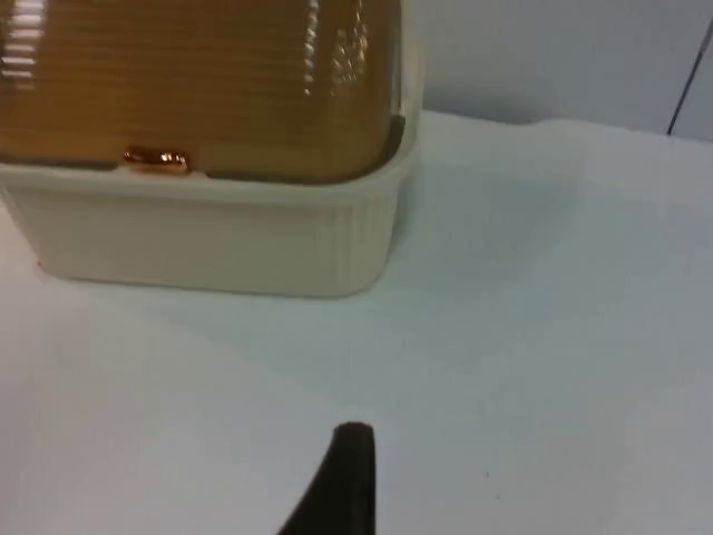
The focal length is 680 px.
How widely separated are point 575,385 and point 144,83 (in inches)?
14.26

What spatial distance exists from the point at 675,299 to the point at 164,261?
0.41 meters

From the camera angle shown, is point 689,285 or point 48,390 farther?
point 689,285

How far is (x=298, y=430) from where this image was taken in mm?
476

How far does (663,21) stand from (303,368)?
45.1 centimetres

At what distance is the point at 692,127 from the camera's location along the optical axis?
0.69m

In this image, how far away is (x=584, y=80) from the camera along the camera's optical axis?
0.69 meters

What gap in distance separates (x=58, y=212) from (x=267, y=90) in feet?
0.60

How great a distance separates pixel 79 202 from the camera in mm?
473

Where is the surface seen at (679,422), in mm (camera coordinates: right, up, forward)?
(228, -96, 483)

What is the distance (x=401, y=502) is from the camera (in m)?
0.44

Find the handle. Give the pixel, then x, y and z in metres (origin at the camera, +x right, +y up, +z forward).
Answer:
(157, 159), at (-0.125, 0.080, 0.431)

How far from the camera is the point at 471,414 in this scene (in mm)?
486

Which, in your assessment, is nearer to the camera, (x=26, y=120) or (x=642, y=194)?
(x=26, y=120)

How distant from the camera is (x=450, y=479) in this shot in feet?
1.48

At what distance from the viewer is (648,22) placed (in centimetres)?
62.3

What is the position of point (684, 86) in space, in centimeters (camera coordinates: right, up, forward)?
(32.0, 19.5, 66.6)

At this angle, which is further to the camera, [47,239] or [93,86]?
[47,239]
